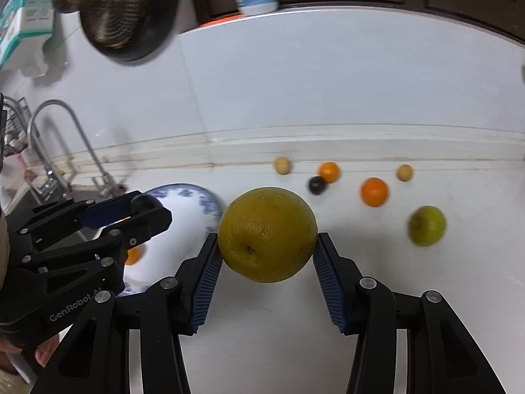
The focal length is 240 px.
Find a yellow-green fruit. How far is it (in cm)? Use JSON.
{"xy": [267, 231], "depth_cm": 9.8}
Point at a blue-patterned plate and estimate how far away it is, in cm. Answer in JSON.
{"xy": [195, 208], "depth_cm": 33.9}
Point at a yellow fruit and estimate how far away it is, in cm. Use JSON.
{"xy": [404, 173], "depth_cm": 31.3}
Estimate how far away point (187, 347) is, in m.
0.182
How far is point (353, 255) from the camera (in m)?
0.246
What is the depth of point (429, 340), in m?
0.042
